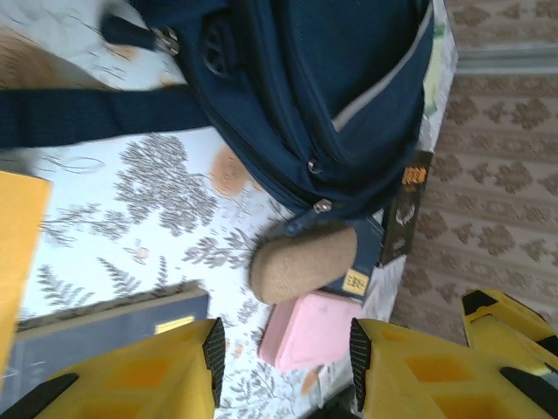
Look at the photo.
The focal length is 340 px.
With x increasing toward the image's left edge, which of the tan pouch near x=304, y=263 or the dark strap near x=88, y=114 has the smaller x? the tan pouch
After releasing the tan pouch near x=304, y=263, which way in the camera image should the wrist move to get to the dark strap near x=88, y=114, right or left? left
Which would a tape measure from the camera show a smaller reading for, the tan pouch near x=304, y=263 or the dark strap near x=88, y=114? the dark strap
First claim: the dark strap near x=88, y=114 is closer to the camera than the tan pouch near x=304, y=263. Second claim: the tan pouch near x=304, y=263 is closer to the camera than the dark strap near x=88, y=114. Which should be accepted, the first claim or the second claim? the first claim
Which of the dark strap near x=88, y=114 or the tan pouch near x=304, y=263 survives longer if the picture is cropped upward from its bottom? the dark strap
